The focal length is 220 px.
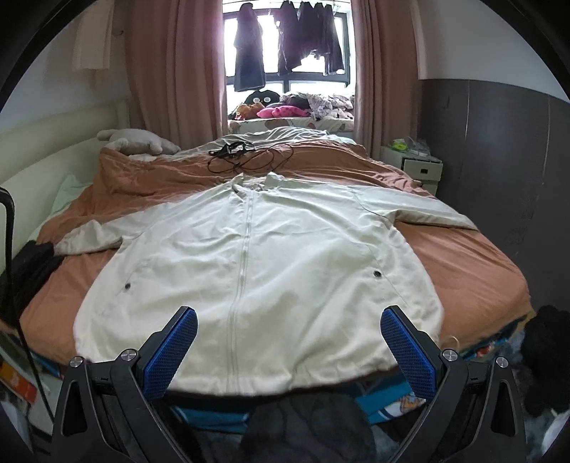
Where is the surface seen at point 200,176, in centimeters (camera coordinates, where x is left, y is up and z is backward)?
(39.8, 31.2, -90.0)

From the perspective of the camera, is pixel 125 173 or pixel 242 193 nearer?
pixel 242 193

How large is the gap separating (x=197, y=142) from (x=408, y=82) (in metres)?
2.014

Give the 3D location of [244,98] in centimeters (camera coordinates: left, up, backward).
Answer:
(50.9, 171.5, -211.9)

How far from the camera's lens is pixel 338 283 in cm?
33.8

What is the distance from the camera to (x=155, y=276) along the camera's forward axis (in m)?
0.374

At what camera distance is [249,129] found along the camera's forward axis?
5.590 ft

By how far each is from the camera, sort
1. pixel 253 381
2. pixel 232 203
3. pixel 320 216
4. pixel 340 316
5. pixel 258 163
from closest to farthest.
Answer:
pixel 253 381
pixel 340 316
pixel 320 216
pixel 232 203
pixel 258 163

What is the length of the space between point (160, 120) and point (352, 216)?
1911 millimetres

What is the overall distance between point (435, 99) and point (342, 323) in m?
2.152

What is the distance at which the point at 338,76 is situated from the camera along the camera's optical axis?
2152 millimetres

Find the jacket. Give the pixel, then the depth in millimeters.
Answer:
[256,264], 398 millimeters

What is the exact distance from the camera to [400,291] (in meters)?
0.320

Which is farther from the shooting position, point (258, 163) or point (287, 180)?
point (258, 163)

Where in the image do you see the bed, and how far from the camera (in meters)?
(473, 256), 0.417 meters

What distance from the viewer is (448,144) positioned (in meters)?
1.339

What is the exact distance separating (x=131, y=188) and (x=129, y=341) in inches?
36.98

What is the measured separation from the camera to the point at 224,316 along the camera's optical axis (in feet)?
0.940

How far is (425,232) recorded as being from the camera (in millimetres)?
504
